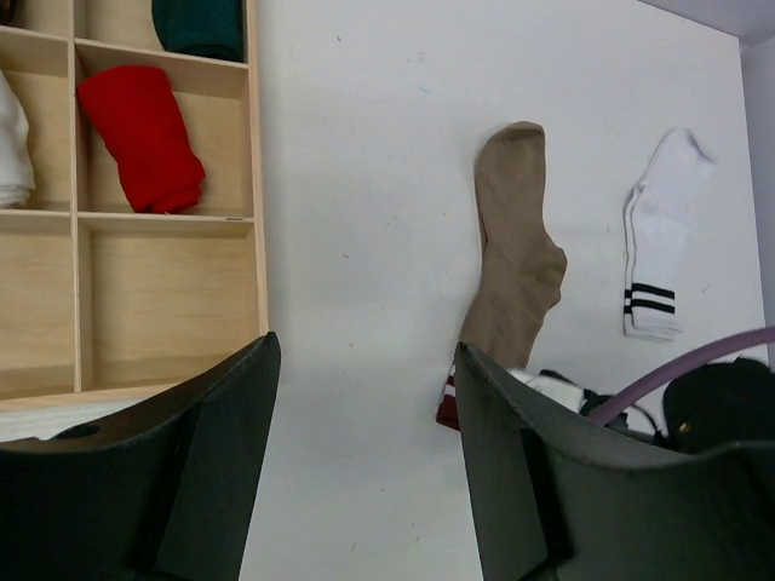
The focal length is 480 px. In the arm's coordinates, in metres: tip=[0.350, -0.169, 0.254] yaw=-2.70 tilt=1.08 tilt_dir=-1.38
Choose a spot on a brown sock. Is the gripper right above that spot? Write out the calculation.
Brown sock: pixel (523, 265)
Going straight down, the gripper lands at: (246, 355)
Offset right in the image ~ 0.262 m
Offset up in the image ~ 0.094 m
Image right, in the arm's axes = (cos(yaw), sin(yaw)) = (cos(-2.70), sin(-2.70)) = (-0.904, -0.427)
Image up, in the arm's axes = (-sin(yaw), cos(yaw)) = (0.427, -0.904)
Move = offset right * image right + offset up * image up = 0.262 * (-0.904, -0.427) + 0.094 * (0.427, -0.904) = (-0.197, -0.197) m
New position = tip + move = (0.350, -0.169) + (-0.197, -0.197) = (0.153, -0.366) m
Distance to move = sqrt((-0.197)**2 + (-0.197)**2) = 0.279 m
Lined up (within 0.02 m)? 0.279 >= 0.02, so no
